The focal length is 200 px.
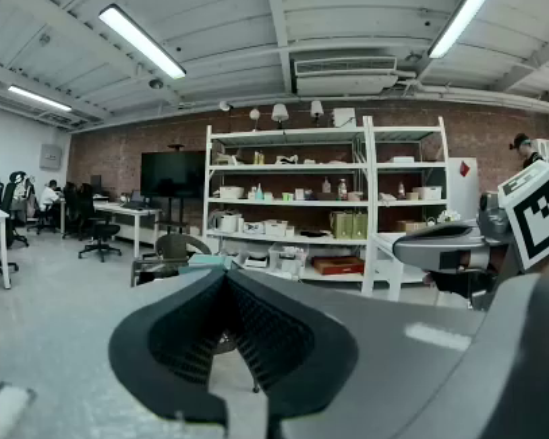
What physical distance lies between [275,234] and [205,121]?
2.207m

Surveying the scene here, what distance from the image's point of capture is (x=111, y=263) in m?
2.313

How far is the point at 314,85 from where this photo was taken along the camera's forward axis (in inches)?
94.43

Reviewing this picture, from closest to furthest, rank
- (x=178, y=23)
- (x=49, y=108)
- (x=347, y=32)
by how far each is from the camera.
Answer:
(x=178, y=23) → (x=347, y=32) → (x=49, y=108)

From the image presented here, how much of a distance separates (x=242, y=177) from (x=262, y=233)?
1.017 metres

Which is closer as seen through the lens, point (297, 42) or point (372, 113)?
point (297, 42)

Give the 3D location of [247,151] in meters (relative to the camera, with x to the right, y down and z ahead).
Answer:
(-0.385, -1.028, 2.960)

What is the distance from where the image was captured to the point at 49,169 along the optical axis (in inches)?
115.39

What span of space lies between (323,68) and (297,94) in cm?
70.4

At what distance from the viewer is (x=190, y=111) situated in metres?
2.906

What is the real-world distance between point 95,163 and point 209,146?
128.98 inches

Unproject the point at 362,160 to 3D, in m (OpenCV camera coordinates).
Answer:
(1.211, -0.743, 2.706)

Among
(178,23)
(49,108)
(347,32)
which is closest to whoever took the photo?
(178,23)

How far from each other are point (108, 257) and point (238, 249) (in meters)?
1.990

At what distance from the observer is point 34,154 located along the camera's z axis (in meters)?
2.448

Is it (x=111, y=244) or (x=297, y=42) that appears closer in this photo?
(x=297, y=42)

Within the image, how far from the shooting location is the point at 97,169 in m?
3.286

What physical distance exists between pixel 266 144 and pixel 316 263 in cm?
174.7

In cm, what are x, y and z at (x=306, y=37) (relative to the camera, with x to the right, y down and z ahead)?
(49.7, -198.5, 176.4)

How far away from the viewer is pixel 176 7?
108.3cm

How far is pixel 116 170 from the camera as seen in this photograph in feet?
10.635

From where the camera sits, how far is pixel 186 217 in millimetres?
3204
